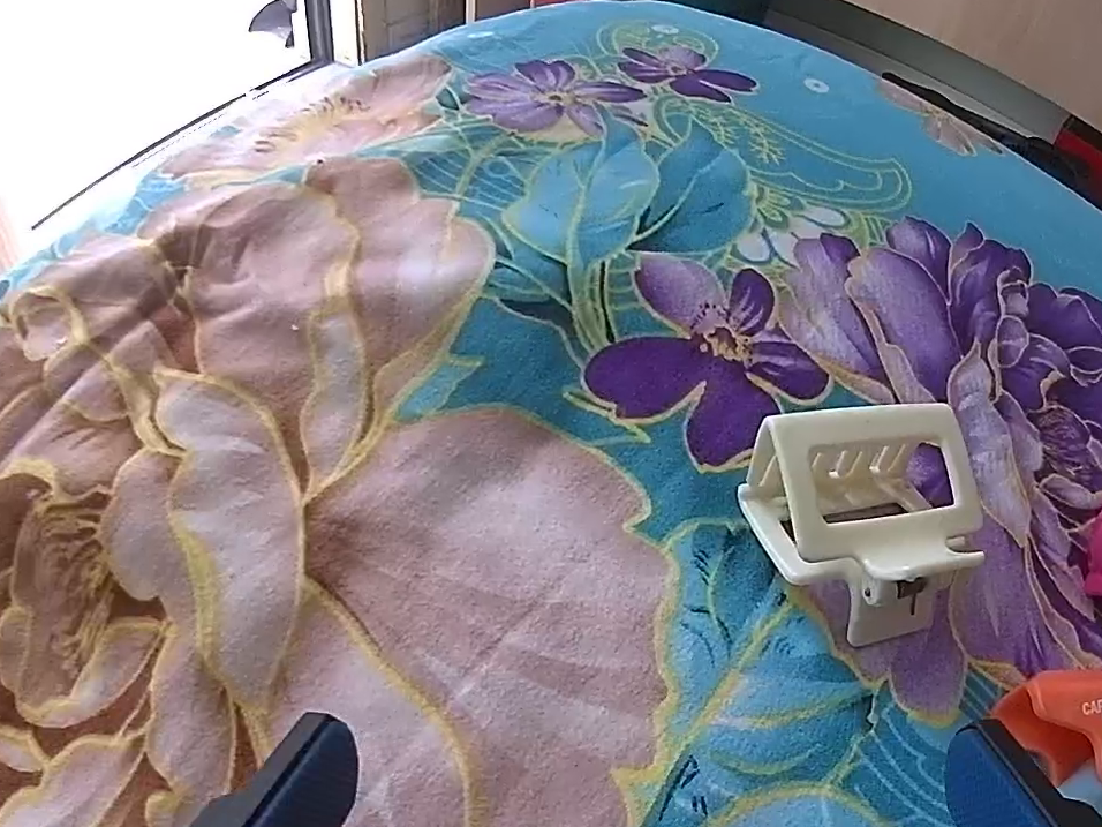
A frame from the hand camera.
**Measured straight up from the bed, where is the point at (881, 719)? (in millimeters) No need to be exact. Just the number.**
0

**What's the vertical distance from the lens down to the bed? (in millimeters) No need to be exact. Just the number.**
139

